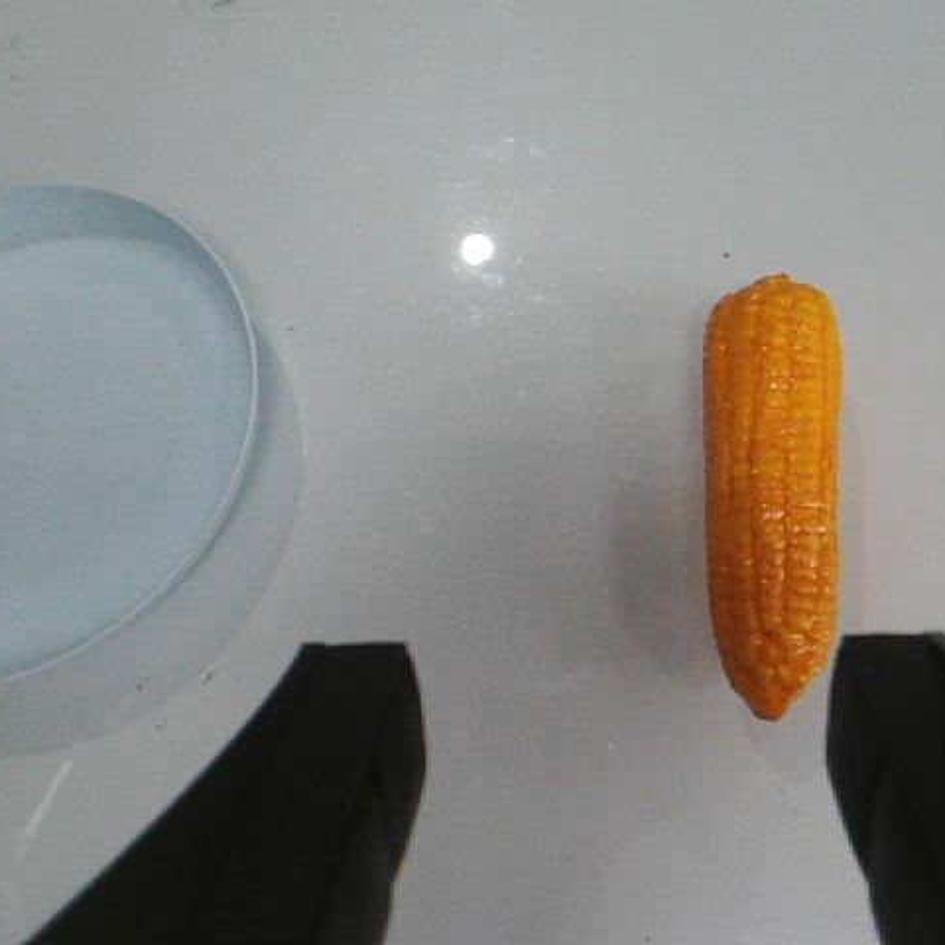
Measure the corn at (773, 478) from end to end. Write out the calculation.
Real size ≈ 13.5 cm
Edge pixels: (773, 276), (773, 717)
Apparent size = 717 - 276 = 441 px
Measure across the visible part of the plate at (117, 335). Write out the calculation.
Real size ≈ 16.5 cm
Edge pixels: (118, 195), (118, 627)
Apparent size = 627 - 195 = 432 px
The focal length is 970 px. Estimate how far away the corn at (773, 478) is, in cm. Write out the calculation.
Distance = focal length · real size / apparent size = 970 · 13.5 / 441 = 29.7 cm
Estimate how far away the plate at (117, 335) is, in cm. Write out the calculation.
Distance = focal length · real size / apparent size = 970 · 16.5 / 432 = 37.0 cm
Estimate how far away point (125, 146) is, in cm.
39.3
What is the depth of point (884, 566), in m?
0.316
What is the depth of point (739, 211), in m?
0.361
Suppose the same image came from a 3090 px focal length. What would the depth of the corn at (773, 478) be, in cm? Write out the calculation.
Distance = focal length · real size / apparent size = 3090 · 13.5 / 441 = 94.6 cm
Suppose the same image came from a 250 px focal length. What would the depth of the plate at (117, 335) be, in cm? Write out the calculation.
Distance = focal length · real size / apparent size = 250 · 16.5 / 432 = 9.5 cm
